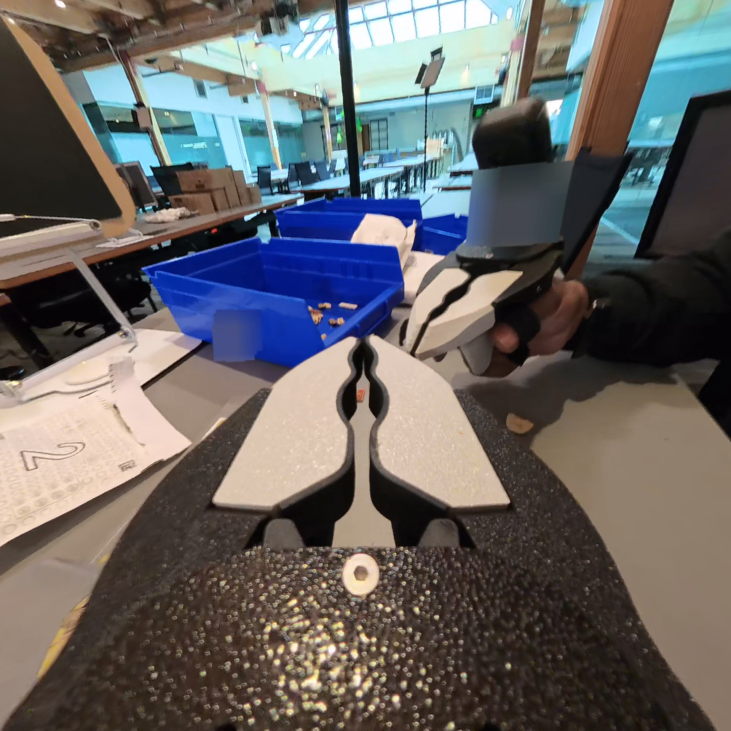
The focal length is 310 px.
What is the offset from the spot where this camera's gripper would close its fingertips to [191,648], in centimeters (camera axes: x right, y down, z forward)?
(-2.3, 4.9, -10.1)

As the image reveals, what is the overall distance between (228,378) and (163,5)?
7.711 m

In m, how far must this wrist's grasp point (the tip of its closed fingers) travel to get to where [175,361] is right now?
0.366

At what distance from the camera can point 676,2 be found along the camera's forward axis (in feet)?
10.459

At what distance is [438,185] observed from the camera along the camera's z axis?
3489mm

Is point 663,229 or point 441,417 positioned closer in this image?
point 441,417

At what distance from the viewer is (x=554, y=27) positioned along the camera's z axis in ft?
15.766

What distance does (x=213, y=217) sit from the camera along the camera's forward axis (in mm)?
2087

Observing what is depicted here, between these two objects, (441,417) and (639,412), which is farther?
(639,412)

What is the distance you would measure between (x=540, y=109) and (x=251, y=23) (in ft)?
23.085

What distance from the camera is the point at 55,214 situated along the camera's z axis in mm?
363

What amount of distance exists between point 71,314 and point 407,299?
209.6 centimetres

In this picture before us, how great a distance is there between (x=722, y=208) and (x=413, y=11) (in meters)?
6.884

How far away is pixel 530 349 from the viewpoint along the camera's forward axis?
0.277m

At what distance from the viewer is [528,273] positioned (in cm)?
20.3

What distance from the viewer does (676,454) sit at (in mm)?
241

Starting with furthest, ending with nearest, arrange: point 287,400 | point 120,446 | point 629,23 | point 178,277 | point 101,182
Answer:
point 629,23 > point 101,182 > point 178,277 > point 120,446 > point 287,400

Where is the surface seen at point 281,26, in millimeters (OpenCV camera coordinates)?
(-1228, -4977, 4507)

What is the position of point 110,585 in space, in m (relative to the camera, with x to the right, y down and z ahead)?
(-0.042, 0.037, 0.051)

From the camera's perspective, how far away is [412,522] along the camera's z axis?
0.069m

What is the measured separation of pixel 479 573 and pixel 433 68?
424.8cm

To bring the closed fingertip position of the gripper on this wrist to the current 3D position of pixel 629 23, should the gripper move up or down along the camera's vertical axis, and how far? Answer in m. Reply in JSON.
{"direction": "up", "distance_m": 1.164}

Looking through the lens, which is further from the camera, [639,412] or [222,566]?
[639,412]

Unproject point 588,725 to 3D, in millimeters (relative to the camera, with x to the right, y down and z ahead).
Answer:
(26, 42, 36)

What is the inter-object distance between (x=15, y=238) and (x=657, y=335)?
0.668m

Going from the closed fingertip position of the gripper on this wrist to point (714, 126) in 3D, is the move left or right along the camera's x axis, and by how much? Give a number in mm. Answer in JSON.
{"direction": "right", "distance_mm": 676}

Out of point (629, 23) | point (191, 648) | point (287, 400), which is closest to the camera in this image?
point (191, 648)
